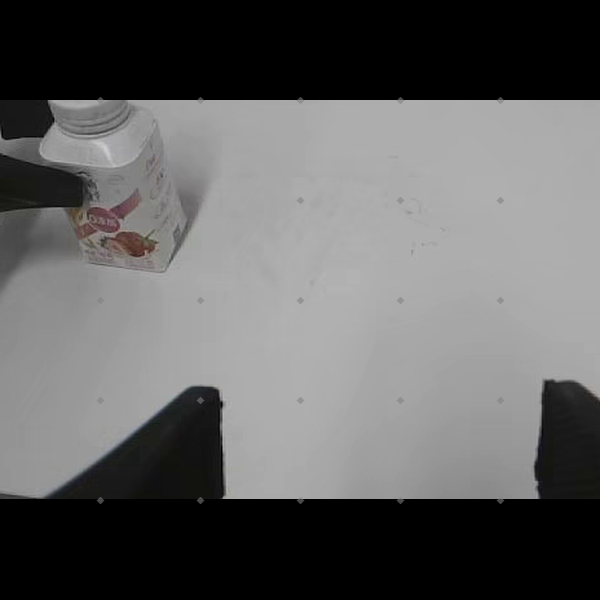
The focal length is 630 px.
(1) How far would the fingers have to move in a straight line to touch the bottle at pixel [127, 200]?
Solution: 317 mm
